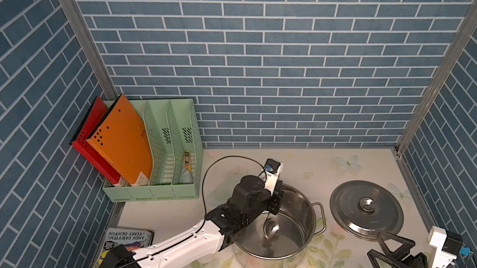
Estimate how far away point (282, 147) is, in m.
1.268
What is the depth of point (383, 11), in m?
0.833
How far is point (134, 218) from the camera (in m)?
1.027
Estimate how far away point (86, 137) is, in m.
0.832
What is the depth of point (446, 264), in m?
0.501
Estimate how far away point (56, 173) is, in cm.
76.5
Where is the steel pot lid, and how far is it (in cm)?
(366, 210), 100.8 cm
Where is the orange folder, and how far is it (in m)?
(122, 138), 1.026 m
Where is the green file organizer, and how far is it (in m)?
(174, 132), 1.114 m
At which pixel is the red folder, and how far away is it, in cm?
(79, 142), 84.0 cm
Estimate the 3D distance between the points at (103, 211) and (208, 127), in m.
0.519
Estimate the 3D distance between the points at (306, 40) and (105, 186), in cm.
85.9
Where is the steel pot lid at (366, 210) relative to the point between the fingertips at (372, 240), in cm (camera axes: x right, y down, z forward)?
16.4, 0.3, 45.4
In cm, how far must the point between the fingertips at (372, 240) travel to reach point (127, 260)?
45.6
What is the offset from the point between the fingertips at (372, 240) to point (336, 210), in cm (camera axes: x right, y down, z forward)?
6.2, 0.7, 47.9
